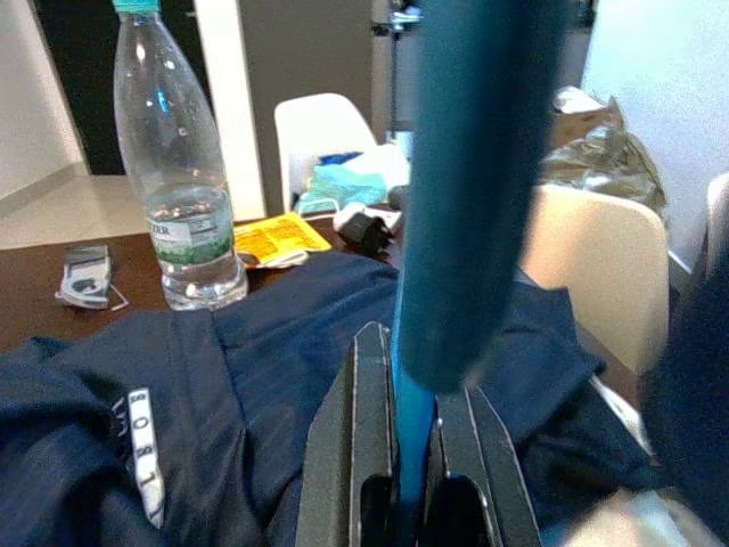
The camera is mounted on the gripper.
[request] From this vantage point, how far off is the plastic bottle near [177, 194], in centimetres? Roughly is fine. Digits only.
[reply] 33
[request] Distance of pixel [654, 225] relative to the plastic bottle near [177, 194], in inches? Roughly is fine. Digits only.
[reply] 22
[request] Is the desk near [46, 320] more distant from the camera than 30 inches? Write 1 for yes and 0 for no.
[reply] 0
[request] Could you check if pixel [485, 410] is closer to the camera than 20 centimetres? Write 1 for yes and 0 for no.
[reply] 1
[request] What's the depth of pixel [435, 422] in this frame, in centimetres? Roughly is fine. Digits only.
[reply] 7
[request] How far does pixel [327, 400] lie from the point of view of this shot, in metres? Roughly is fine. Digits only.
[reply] 0.08
